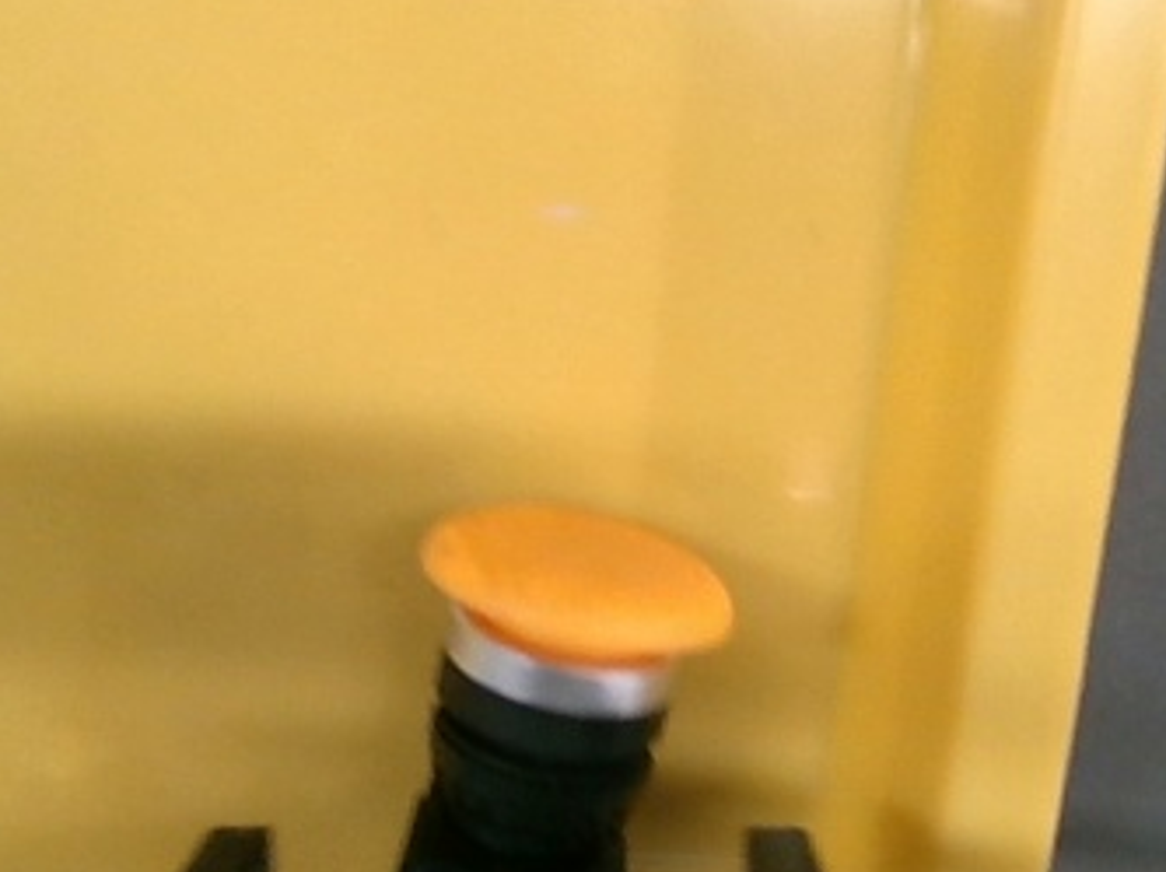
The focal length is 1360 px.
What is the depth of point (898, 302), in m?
0.180
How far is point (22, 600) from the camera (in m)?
0.191
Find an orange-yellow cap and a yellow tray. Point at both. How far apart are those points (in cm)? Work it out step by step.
Orange-yellow cap: at (575, 586), depth ≈ 16.2 cm
Yellow tray: at (117, 106), depth ≈ 17.8 cm
Offset across the image ≈ 8.6 cm
Depth offset = 17.8 - 16.2 = 1.6 cm
Distance = √(offset across the image² + depth offset²) = √(8.6² + 1.6²) = 8.7 cm
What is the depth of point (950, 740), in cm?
16.7
